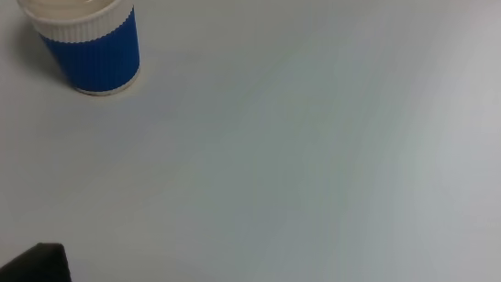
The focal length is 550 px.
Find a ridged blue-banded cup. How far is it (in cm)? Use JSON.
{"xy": [85, 20], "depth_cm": 36.4}
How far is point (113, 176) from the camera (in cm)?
39.1
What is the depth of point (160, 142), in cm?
41.0
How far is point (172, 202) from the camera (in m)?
0.381
